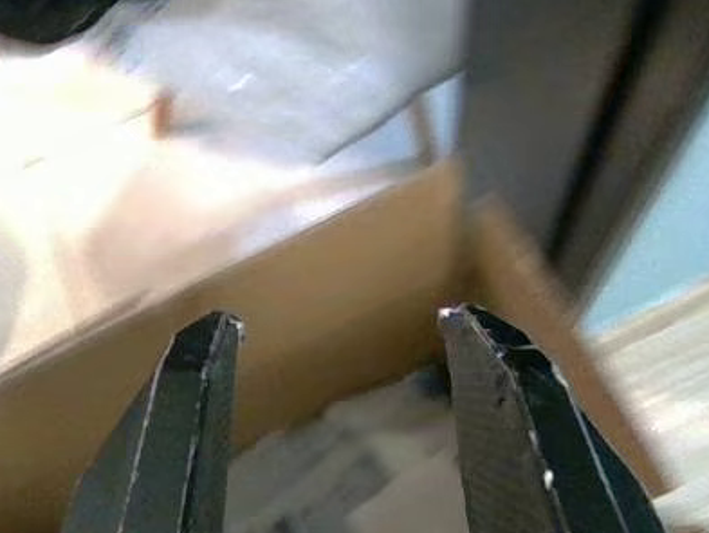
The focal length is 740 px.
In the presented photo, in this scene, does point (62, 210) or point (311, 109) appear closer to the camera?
point (311, 109)

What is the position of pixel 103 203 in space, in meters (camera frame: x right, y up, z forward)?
(-0.324, 0.082, 0.930)

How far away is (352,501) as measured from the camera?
0.593 metres

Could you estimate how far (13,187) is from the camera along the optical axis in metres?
0.940

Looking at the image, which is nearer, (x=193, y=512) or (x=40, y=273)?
(x=193, y=512)

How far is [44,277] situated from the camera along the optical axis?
894 mm

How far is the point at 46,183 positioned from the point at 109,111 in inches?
5.23

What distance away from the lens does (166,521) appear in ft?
0.222

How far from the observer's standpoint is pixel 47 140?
973mm

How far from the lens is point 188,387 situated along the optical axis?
0.084 m

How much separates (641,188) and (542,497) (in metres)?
0.498

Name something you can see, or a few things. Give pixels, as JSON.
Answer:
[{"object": "cardboard box", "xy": [302, 364]}]

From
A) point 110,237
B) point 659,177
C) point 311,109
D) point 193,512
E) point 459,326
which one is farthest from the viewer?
point 110,237

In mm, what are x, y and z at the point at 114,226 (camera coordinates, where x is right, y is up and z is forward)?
(-304, 51, 916)

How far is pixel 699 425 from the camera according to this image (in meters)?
0.753

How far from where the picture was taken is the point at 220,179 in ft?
3.074

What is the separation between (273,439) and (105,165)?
505 mm

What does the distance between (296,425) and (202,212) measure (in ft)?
1.273
